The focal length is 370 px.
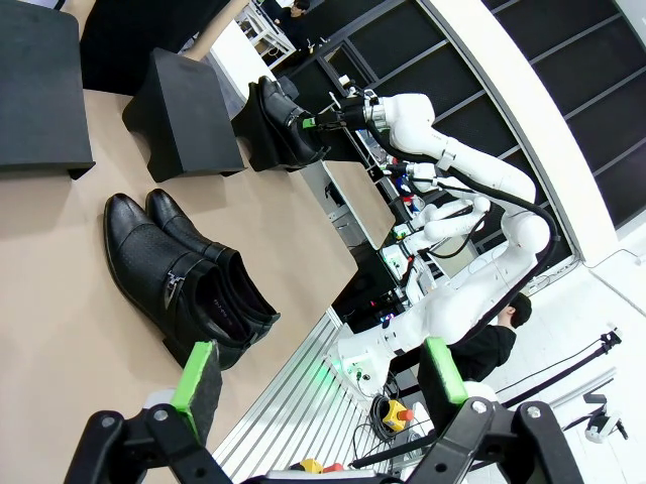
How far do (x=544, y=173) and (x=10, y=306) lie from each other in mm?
4400

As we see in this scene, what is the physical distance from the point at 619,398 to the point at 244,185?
2353 mm

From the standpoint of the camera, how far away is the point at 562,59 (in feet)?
10.106

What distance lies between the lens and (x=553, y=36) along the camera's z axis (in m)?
3.040

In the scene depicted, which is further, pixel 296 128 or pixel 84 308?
pixel 296 128

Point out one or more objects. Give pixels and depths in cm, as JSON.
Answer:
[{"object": "loose shoes", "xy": [181, 277], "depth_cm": 40.2}]

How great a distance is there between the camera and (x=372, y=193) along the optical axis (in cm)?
270.7

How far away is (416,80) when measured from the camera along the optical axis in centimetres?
398.9

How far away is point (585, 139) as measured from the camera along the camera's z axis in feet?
10.511

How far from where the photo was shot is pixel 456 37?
3.540 m

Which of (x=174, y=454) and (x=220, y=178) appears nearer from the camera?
(x=174, y=454)

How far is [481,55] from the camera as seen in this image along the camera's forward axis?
3.447 m

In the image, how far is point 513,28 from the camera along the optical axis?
126.22 inches

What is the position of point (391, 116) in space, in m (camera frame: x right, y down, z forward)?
(0.173, -0.332, 0.875)

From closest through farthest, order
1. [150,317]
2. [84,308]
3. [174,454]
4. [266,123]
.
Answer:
[174,454] → [84,308] → [150,317] → [266,123]

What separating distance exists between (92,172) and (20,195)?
135 mm

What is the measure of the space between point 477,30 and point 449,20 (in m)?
0.345

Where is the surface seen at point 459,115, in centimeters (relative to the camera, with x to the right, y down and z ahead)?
(162.3, -156.4, 393.6)
